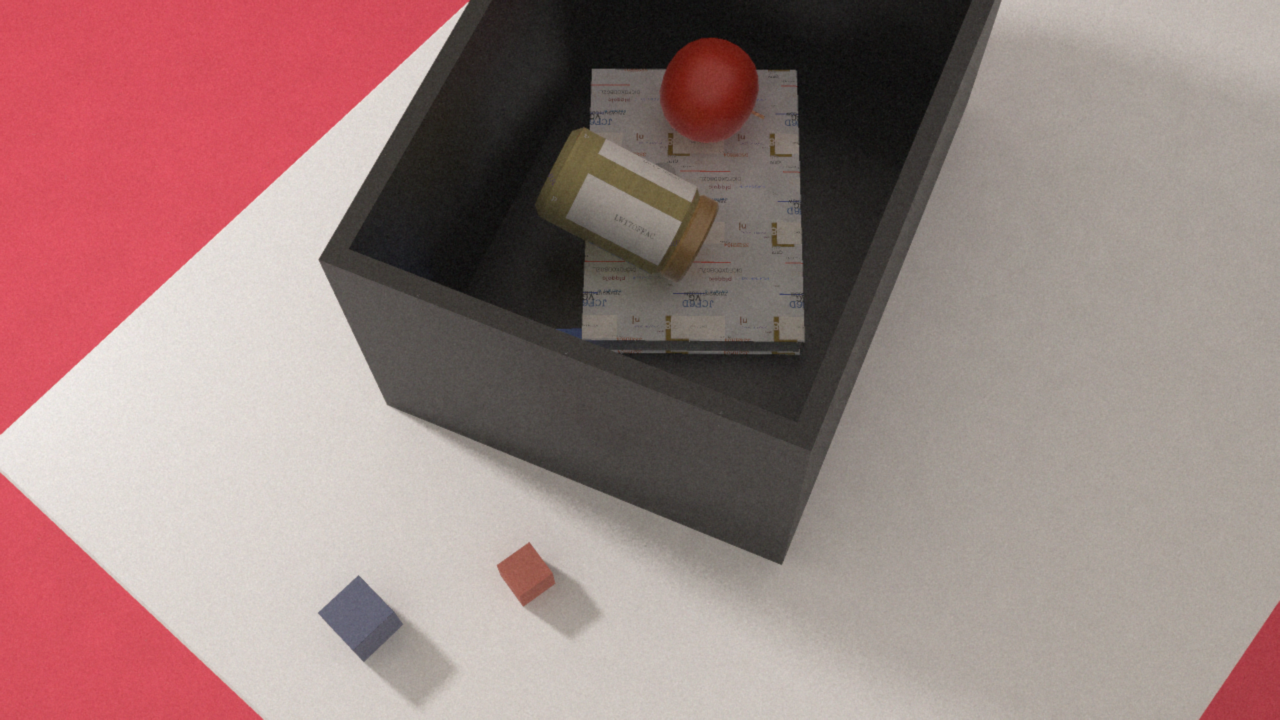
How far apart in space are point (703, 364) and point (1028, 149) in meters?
0.308

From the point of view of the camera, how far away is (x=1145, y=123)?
43.69 inches

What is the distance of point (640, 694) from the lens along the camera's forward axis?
94.0 centimetres

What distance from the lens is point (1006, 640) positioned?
0.950 m

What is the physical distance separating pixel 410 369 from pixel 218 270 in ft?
0.749

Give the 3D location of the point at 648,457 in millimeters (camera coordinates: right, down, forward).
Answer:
(5, 60, 891)

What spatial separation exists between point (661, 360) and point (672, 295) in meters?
0.047

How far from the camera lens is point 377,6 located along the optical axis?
6.594 ft

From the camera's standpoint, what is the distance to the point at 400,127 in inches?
33.88

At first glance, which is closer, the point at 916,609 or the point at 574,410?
the point at 574,410

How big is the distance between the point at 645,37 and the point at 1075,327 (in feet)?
1.318

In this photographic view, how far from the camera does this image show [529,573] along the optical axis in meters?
0.947

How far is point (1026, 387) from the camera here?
1.022 metres

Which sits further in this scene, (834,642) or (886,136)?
(886,136)

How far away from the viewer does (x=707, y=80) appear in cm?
101.6

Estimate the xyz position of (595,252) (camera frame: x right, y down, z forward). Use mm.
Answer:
(-32, -78, 1043)

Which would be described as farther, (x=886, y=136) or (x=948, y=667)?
(x=886, y=136)
